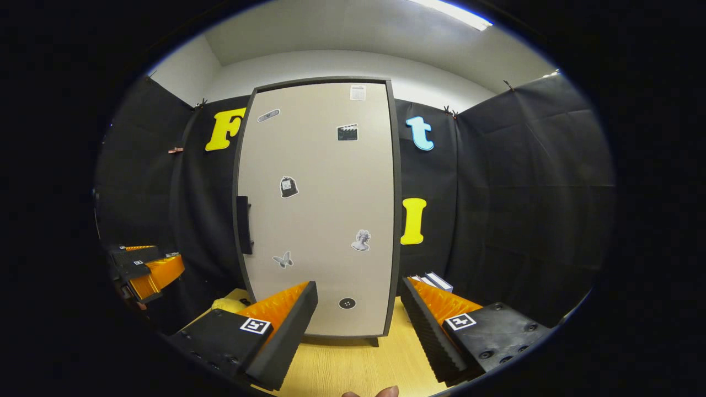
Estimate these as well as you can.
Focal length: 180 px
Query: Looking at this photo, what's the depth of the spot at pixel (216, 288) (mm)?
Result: approx. 722 millimetres
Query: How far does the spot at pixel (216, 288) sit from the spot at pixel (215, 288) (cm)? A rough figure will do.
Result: approx. 1 centimetre
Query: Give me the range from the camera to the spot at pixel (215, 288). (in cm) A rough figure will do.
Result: approx. 72 centimetres
